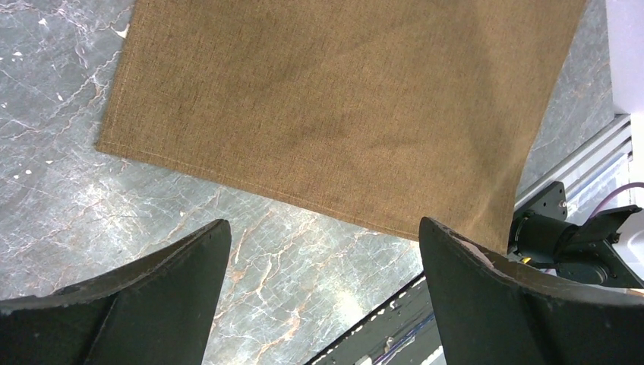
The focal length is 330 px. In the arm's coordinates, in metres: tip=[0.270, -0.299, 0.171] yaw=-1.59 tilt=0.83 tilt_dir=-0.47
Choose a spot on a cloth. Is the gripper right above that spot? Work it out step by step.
Cloth: pixel (354, 108)
Where the gripper would land: (246, 179)
Error right in the picture: about 0.107 m
Error up in the picture: about 0.064 m
Picture right, in the arm's axes = (cos(yaw), sin(yaw)) = (cos(-1.59), sin(-1.59)) = (-0.019, -1.000)
Picture up, in the arm's axes = (-sin(yaw), cos(yaw)) = (1.000, -0.019)
Move = error right * picture right + error up * picture up = 0.107 * (-0.019, -1.000) + 0.064 * (1.000, -0.019) = (0.062, -0.108) m
Target = tip + move = (0.270, -0.299) + (0.062, -0.108) = (0.332, -0.407) m
Length of the move = sqrt(0.062^2 + (-0.108)^2) = 0.125 m
Lined up (within 0.02 m)? 0.125 >= 0.02, so no
